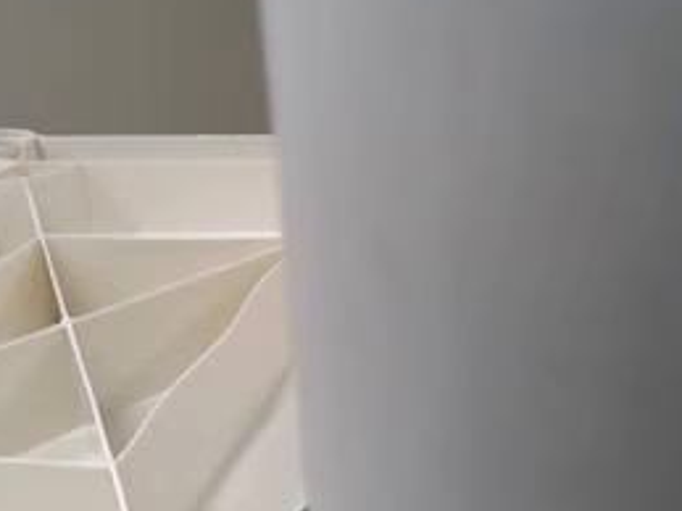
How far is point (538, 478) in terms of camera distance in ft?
0.166

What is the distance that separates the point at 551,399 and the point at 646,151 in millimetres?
12

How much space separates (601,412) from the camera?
1.91 inches

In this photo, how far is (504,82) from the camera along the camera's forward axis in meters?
0.048

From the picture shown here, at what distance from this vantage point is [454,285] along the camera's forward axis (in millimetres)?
51

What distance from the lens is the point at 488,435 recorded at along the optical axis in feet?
0.168

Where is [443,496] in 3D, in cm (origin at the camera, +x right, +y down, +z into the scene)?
(0.5, 1.2, 5.3)

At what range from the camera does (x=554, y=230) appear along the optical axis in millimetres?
48

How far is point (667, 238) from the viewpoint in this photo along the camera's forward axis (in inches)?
1.81

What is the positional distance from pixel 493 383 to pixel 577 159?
0.038ft

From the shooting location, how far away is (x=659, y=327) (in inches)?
1.85

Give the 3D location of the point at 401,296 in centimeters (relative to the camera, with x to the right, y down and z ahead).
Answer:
(0.3, 0.2, 5.2)

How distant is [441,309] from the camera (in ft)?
0.168

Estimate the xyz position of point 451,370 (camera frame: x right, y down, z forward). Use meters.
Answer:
(0.005, 0.006, 0.052)
